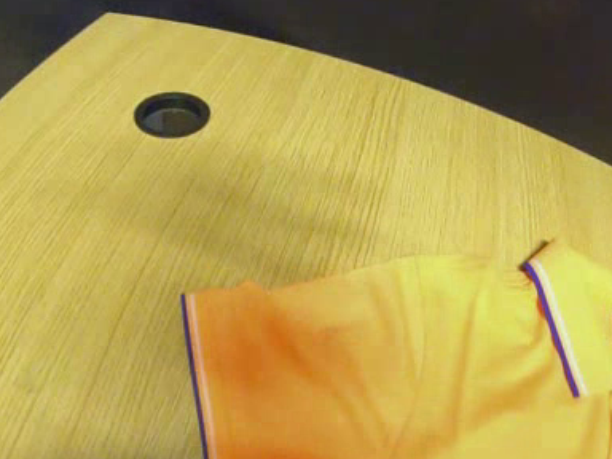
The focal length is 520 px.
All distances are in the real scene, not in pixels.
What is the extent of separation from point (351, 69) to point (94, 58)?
233 mm

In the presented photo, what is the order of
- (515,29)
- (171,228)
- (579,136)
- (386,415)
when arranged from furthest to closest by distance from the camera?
1. (579,136)
2. (515,29)
3. (171,228)
4. (386,415)

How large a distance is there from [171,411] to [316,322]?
0.322 feet

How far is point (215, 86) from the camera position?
40.6cm

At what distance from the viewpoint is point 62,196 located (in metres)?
0.308

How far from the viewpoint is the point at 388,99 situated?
1.438 ft

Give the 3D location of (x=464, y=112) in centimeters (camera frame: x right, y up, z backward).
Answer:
(14.7, 12.9, -45.3)

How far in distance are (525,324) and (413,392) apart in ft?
0.313

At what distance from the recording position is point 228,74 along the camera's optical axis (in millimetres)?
422

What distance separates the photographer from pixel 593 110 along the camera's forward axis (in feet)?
1.316

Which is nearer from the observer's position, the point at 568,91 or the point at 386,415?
the point at 386,415

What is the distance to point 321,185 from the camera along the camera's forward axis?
353mm

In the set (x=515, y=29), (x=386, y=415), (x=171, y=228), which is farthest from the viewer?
(x=515, y=29)

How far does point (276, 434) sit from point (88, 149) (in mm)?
255

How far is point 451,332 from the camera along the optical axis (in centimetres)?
28.7

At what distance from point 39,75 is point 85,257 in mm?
230

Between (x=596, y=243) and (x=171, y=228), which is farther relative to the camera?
(x=596, y=243)

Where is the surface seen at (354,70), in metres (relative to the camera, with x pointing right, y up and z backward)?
(0.046, 0.171, -0.458)

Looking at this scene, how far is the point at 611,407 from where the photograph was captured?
0.273 meters

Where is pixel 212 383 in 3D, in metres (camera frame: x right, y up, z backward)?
(-0.048, -0.088, -0.245)

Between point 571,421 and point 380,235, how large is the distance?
0.602ft

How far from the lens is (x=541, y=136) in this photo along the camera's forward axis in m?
0.458
